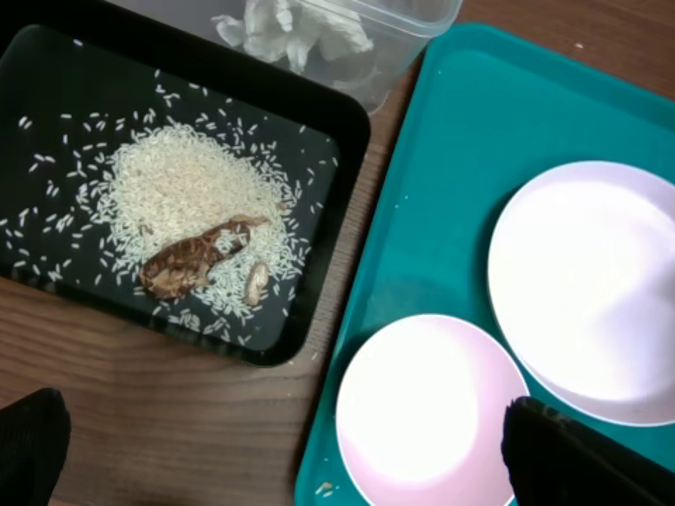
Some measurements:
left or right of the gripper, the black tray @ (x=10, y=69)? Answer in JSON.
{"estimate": "left"}
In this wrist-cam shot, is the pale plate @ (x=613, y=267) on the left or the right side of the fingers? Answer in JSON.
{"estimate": "right"}
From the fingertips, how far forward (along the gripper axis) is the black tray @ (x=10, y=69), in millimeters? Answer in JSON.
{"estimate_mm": 264}
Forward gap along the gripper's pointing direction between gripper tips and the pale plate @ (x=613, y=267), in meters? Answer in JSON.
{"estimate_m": 0.235}
